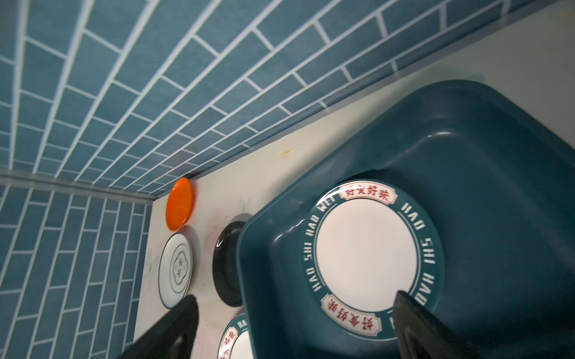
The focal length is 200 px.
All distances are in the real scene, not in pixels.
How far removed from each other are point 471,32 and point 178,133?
52.2cm

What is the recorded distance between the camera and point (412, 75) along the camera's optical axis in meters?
0.29

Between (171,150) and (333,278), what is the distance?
1.556 feet

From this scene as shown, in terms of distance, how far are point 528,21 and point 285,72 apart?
288mm

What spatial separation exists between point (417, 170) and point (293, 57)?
22.2 cm

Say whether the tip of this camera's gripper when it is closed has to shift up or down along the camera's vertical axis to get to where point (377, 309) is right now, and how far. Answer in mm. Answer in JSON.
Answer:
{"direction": "down", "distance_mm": 82}

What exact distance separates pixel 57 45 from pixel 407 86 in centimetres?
46.3

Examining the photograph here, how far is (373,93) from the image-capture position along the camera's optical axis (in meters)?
0.32

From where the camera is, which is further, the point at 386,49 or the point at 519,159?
the point at 386,49

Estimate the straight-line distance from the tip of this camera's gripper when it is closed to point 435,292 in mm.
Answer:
186

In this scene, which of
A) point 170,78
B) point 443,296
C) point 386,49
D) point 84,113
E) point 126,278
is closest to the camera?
point 443,296

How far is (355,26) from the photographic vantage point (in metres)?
0.26

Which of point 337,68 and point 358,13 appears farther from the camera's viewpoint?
point 337,68

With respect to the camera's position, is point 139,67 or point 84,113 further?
point 84,113

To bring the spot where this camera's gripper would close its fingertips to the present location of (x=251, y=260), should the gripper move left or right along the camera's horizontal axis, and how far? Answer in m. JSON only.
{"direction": "left", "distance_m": 0.066}

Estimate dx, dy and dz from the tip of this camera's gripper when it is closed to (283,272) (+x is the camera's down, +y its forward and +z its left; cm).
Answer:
(8.4, 24.7, 1.4)

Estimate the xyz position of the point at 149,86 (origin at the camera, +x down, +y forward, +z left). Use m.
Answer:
(-0.151, 0.321, 0.227)

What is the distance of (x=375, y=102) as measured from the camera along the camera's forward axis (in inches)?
12.41

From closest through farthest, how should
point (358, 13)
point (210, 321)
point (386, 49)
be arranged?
point (358, 13) → point (386, 49) → point (210, 321)

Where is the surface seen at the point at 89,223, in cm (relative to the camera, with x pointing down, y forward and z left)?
(11.2, 67.1, 67.4)

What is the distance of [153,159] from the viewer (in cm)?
54.2

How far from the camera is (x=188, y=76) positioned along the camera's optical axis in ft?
1.01

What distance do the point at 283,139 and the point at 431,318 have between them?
0.37m

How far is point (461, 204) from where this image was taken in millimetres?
223

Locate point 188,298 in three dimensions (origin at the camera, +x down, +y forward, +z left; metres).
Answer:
(0.044, 0.086, 0.044)

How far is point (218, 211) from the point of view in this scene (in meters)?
0.51

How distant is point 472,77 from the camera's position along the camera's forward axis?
0.813 ft
